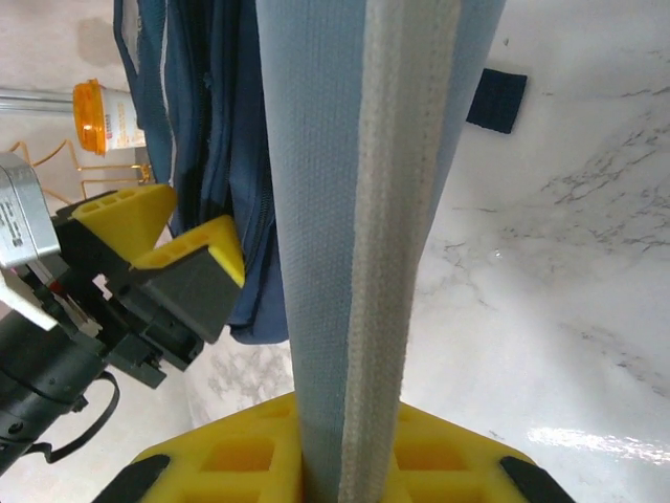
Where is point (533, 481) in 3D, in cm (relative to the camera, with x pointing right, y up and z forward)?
(2.8, -3.2, 5.7)

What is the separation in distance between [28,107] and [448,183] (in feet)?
2.927

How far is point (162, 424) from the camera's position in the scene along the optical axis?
789mm

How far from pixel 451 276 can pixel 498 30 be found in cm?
11.6

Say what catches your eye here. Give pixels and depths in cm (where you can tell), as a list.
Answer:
- bag (215, 126)
- case (356, 189): 5.1 cm

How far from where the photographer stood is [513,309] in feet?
0.623

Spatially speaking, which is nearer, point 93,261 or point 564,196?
point 564,196

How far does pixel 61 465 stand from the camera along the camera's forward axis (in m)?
0.692

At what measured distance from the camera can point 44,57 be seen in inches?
27.31

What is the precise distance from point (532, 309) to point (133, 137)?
0.551 meters

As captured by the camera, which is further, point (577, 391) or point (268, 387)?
point (268, 387)

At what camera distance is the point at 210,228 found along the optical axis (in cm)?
21.4

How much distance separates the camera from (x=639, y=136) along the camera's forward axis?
0.464 feet

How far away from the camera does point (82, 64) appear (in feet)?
2.403

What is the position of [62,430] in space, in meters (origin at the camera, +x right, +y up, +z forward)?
(-0.465, -0.299, 0.696)

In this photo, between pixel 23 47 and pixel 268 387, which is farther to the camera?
pixel 23 47

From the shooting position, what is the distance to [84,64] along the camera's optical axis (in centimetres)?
73.4

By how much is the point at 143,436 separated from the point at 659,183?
86.5 cm
